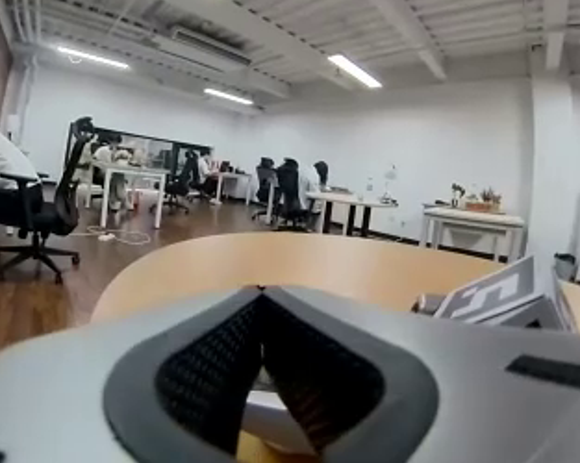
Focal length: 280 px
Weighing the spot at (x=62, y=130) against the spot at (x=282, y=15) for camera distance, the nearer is the spot at (x=282, y=15).
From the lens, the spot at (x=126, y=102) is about 3.77 m away.
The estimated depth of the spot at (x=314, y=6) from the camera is 2.42 m.
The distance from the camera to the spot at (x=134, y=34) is 2.81 m.
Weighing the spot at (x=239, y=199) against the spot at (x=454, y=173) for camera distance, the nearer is the spot at (x=454, y=173).
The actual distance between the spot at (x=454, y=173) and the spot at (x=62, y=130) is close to 5.98 m.
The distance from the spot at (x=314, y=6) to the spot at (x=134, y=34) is 2.54 m.
